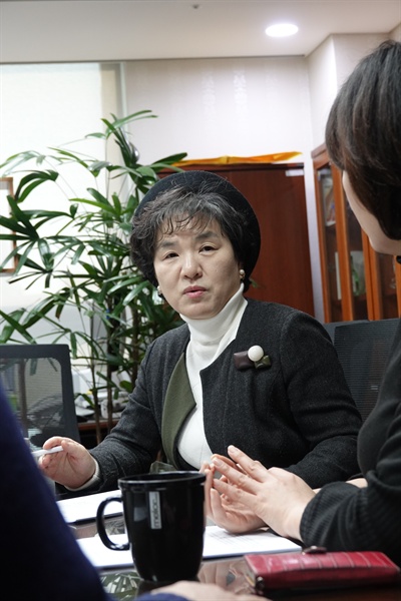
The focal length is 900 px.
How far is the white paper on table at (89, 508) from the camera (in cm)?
142.0
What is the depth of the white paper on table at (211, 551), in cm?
108.3
